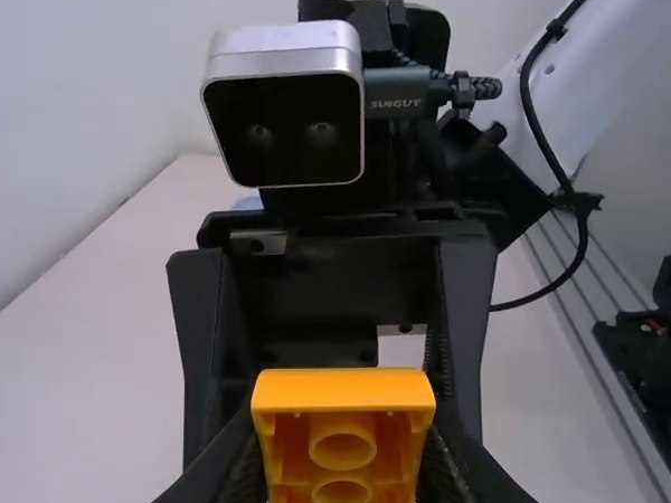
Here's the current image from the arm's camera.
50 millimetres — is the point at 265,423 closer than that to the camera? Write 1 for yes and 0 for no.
0

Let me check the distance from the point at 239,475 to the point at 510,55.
85.0 centimetres

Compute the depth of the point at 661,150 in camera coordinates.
76.2 centimetres

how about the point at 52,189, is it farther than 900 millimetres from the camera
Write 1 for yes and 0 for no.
0

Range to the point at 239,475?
6.6 centimetres

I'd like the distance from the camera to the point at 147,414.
39.6 centimetres

